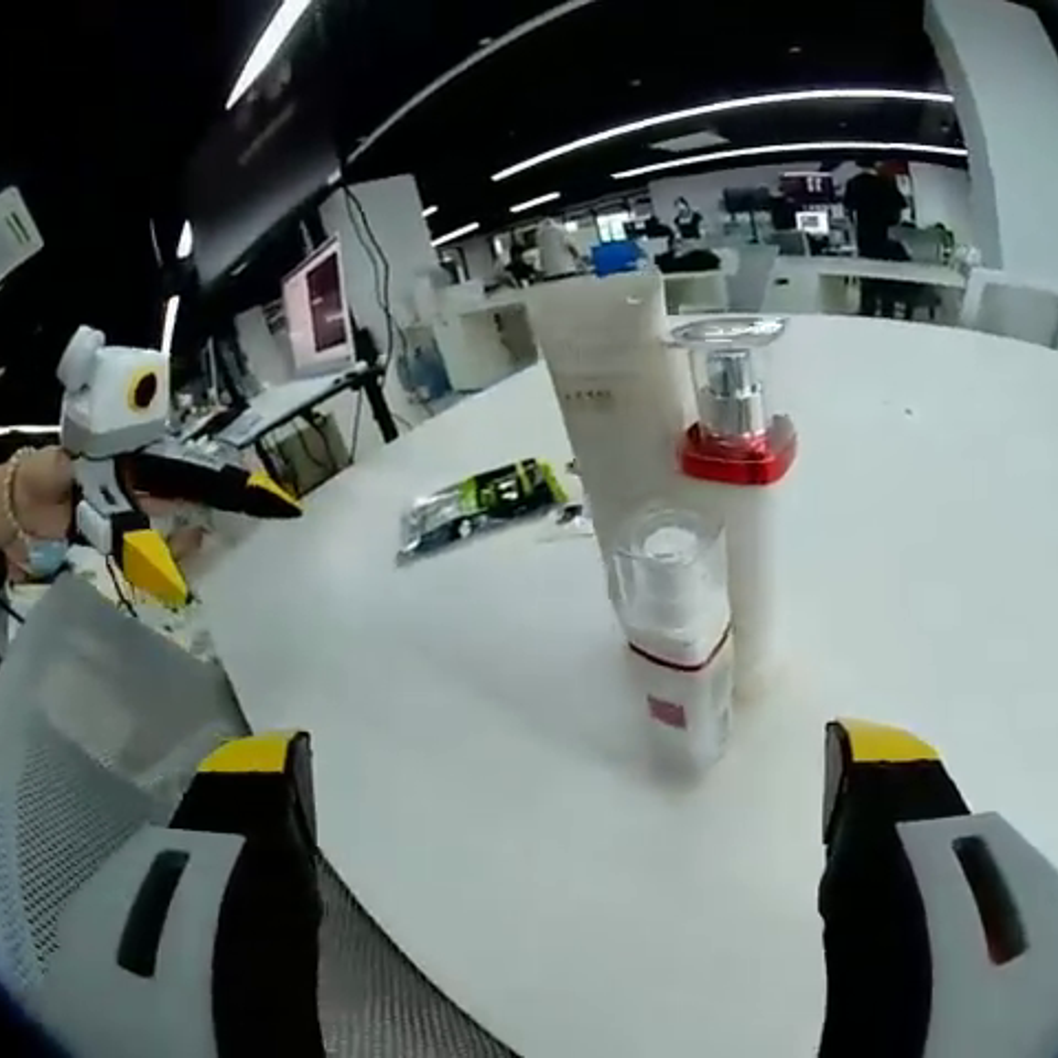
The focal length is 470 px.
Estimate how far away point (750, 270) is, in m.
1.81
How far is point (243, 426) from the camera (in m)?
0.68
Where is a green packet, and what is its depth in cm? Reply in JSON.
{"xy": [521, 490], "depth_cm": 44.7}
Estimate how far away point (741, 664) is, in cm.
18.9
